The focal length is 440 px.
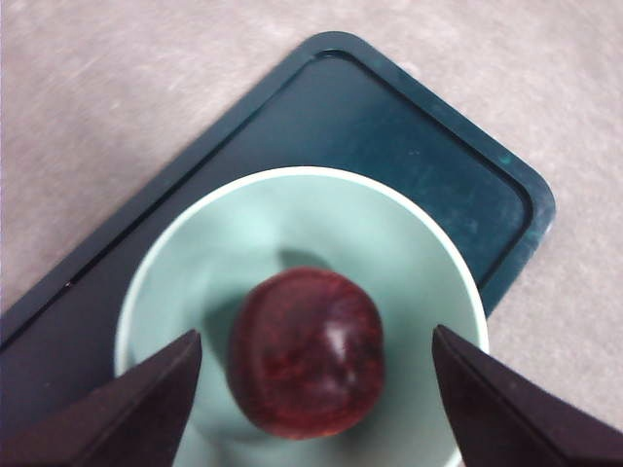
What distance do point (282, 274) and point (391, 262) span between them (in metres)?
0.046

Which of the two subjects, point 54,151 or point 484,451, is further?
point 54,151

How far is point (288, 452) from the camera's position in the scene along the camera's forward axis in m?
0.186

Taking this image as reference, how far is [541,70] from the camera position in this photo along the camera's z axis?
257 millimetres

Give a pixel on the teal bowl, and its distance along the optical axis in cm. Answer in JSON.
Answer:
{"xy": [209, 244], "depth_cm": 17.5}

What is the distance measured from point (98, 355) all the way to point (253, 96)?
0.145 metres

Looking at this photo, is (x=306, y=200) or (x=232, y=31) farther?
(x=232, y=31)

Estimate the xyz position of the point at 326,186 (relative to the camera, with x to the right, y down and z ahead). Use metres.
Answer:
(0.003, -0.018, 0.170)

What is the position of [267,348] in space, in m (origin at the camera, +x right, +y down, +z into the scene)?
(-0.018, 0.040, 0.154)

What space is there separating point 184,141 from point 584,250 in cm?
21.2

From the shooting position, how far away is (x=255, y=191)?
0.546 ft

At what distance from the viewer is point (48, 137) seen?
22.4 centimetres

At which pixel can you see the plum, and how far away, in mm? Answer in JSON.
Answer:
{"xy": [307, 352], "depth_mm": 151}

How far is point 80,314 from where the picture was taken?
0.646ft

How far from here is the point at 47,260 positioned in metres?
0.205

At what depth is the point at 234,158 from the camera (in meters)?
0.226

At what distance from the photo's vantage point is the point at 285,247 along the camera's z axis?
0.204 meters

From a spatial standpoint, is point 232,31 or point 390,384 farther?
point 232,31

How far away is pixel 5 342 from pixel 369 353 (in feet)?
0.511
